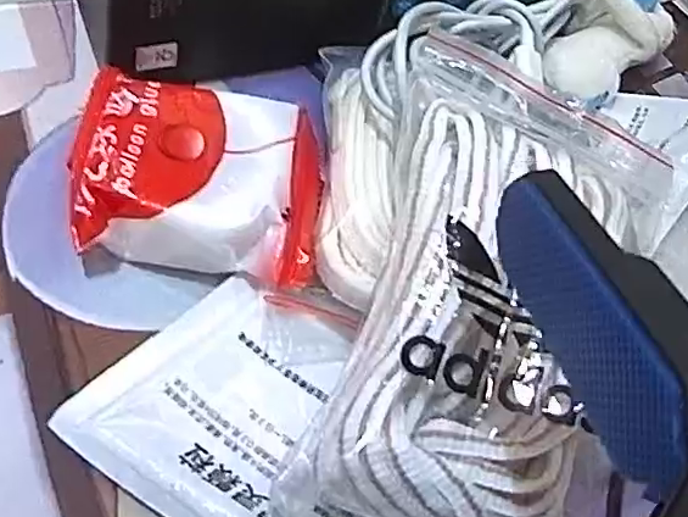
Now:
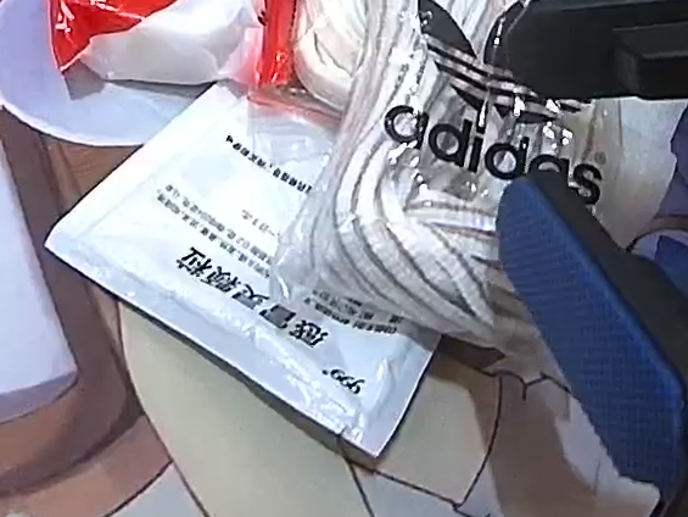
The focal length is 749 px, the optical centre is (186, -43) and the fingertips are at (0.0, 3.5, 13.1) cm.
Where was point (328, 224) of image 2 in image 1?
[334, 447]
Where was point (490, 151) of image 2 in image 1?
[503, 381]
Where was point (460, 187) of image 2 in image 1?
[470, 416]
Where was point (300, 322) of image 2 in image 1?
out of view
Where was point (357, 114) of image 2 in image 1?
[375, 327]
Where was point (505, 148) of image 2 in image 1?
[519, 378]
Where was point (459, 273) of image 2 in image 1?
[459, 501]
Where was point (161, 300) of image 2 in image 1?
[160, 493]
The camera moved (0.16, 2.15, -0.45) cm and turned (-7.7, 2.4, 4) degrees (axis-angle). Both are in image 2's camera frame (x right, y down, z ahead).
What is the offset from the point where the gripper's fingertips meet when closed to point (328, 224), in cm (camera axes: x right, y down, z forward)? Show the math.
Match in image 1: (334, 447)
Lens distortion: too large to triangulate
Estimated depth ≈ 12.5 cm
Right of the camera ≈ 2.5 cm
Down from the camera ≈ 4.7 cm
Offset = (right, down, depth) - fingertips = (2.5, 4.7, 12.5) - (0.0, 3.5, 13.1) = (2.5, 1.2, -0.6) cm
Between the fingers? maybe
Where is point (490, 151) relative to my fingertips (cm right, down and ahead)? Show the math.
Match in image 1: (503, 381)
Lens distortion: too large to triangulate
Estimated depth ≈ 12.8 cm
Right of the camera ≈ 5.7 cm
Down from the camera ≈ 3.6 cm
Offset = (right, down, depth) - fingertips = (5.7, 3.6, 12.8) - (0.0, 3.5, 13.1) = (5.7, 0.1, -0.3) cm
Between the fingers? no
